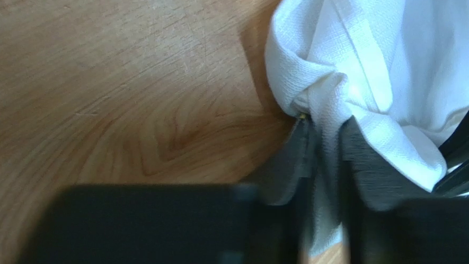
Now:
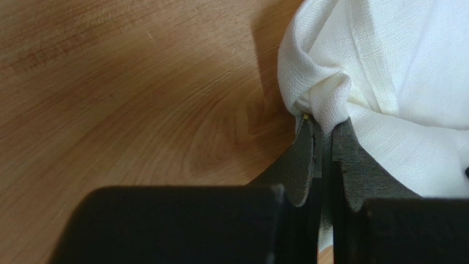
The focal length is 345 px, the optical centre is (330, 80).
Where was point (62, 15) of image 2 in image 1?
out of view
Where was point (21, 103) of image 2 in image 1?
out of view
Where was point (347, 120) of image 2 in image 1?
moved
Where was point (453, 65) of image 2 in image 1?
[399, 65]
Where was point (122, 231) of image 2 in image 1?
on the gripper
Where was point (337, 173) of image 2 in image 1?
on the gripper
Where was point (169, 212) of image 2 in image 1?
on the gripper
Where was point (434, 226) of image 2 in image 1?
on the gripper
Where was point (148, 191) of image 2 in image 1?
on the gripper
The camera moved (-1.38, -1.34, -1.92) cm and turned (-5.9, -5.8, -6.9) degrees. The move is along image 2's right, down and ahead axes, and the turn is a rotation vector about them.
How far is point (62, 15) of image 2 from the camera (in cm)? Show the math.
Same point in image 1: out of view, so can't triangulate
Depth ~ 9.3 cm
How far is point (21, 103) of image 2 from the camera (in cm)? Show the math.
Same point in image 1: out of view, so can't triangulate
Depth ~ 9.4 cm
